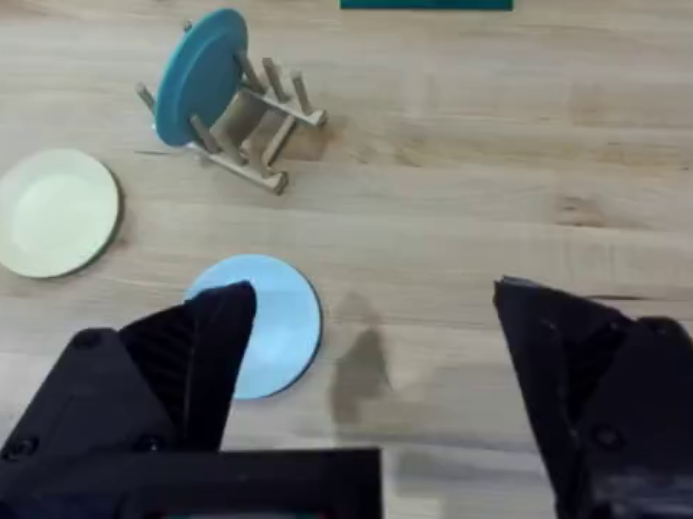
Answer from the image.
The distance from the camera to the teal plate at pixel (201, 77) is 38.7 centimeters.
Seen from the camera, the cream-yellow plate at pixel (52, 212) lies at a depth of 46.9 centimeters.
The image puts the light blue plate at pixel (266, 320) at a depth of 42.3 centimeters.
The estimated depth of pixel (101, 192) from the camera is 46.9 centimeters.
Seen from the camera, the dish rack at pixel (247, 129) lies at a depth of 47.2 centimeters.
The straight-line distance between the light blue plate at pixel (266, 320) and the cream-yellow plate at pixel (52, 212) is 21.5 centimeters.
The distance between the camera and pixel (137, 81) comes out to 49.5 centimeters.
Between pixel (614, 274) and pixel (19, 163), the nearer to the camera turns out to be pixel (614, 274).
